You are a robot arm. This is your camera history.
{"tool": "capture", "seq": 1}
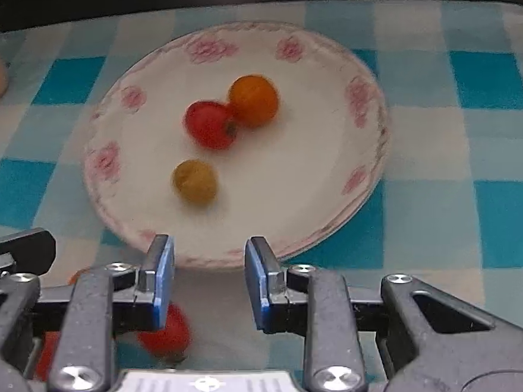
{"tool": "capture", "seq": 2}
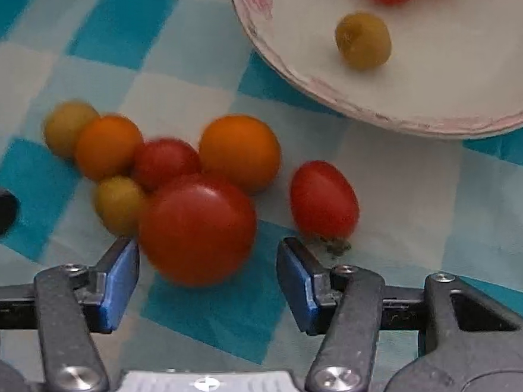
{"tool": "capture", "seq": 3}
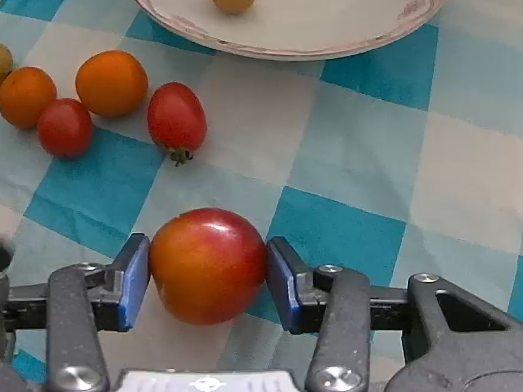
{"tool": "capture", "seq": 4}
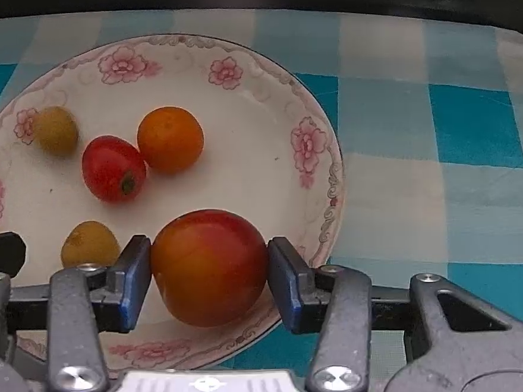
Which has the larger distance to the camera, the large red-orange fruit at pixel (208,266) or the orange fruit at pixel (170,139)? orange fruit
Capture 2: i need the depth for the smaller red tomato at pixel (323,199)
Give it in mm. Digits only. 159
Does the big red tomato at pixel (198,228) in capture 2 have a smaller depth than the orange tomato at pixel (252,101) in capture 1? yes
